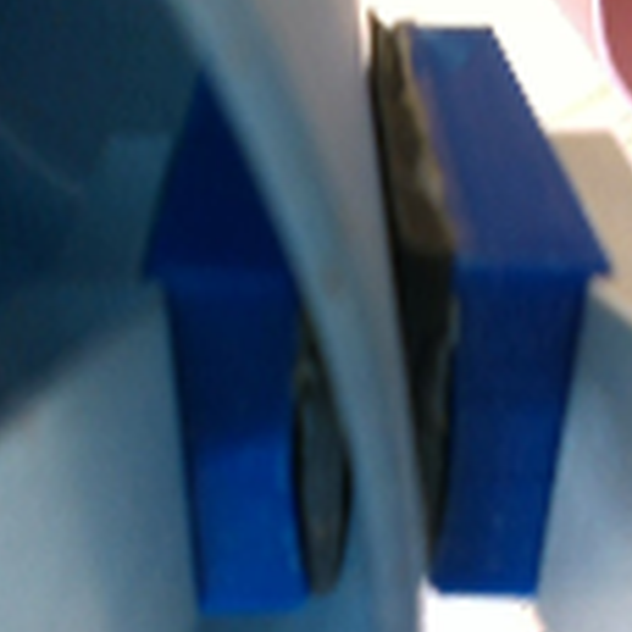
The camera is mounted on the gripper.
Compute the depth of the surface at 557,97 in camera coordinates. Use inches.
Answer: 12.4 inches
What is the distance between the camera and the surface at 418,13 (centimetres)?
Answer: 29.9 centimetres
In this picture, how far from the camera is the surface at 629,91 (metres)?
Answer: 0.236 metres
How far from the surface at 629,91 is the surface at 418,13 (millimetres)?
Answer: 98 millimetres
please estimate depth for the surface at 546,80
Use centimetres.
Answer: 31.1 centimetres
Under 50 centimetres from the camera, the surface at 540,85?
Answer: yes
